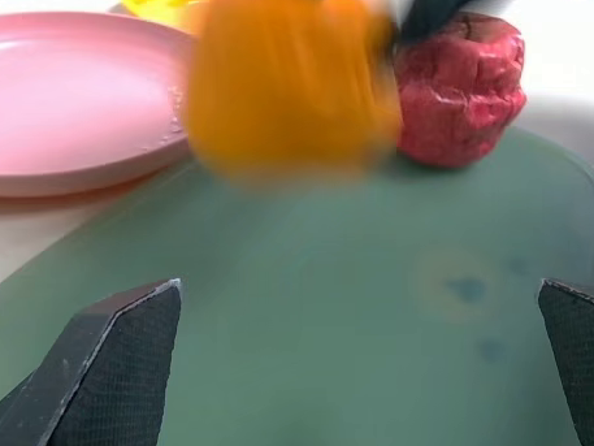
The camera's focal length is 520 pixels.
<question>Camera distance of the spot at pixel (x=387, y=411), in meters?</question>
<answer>It's 0.160 meters away.</answer>
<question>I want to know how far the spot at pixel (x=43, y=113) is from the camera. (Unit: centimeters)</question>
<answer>Somewhere near 28.9 centimeters.</answer>
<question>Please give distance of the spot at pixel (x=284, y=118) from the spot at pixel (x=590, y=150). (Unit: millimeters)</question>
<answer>Around 255 millimeters.</answer>
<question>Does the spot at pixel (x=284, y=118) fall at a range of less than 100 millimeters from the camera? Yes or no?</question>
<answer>no</answer>
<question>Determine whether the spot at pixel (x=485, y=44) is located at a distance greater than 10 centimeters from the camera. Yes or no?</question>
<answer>yes</answer>
